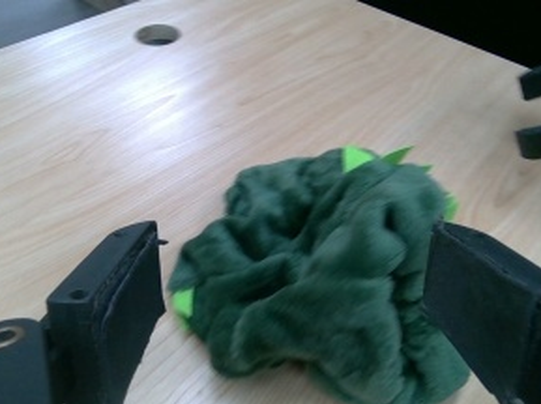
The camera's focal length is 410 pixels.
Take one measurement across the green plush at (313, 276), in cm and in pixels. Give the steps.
Real size ≈ 12.6 cm
Edges: (303, 158), (323, 381)
Size in pixels = √((323 − 303)² + (381 − 158)²) = 224 px
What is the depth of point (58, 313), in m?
0.067
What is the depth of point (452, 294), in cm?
8.8
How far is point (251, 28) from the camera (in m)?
0.463
